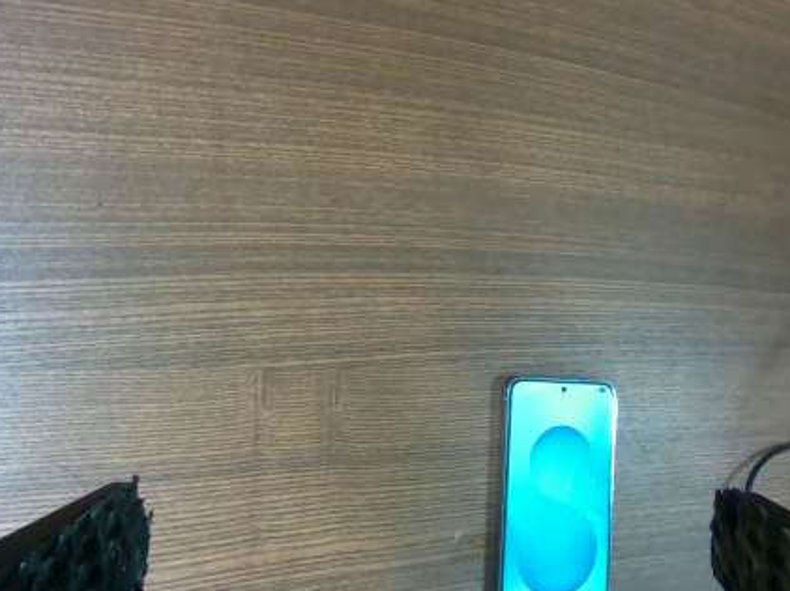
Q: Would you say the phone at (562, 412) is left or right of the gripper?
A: Right
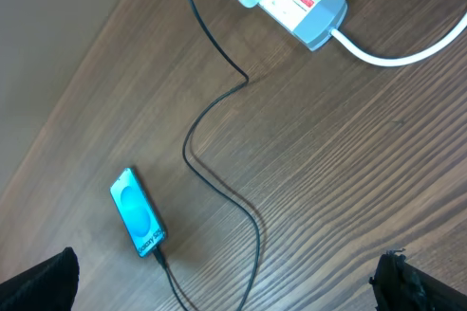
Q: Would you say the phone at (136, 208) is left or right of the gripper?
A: Left
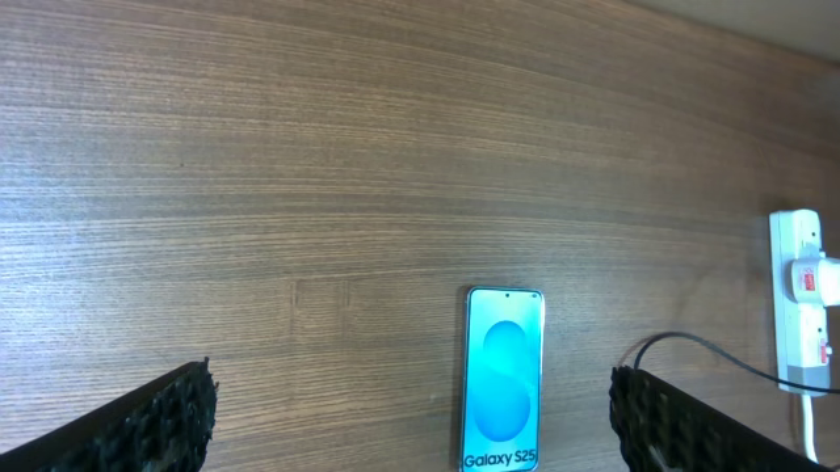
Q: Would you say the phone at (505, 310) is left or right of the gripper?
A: Right
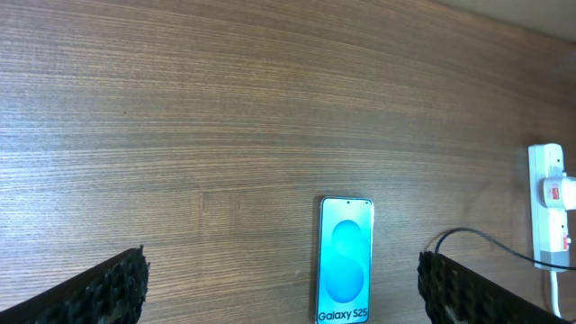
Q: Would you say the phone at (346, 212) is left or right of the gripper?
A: Right
